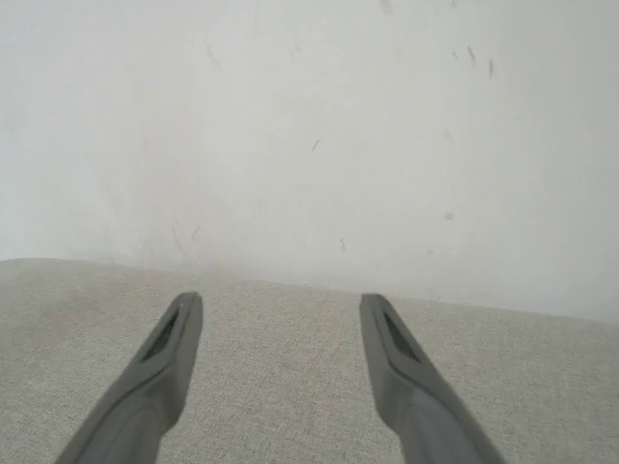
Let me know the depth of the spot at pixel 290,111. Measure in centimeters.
48.6 centimeters
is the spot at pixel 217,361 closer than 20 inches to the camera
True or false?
true
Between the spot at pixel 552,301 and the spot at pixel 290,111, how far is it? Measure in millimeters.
369 millimeters
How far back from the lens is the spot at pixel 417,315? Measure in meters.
0.375 meters
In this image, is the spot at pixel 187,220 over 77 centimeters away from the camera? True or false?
false
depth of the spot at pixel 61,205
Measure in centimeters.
69.5 centimeters
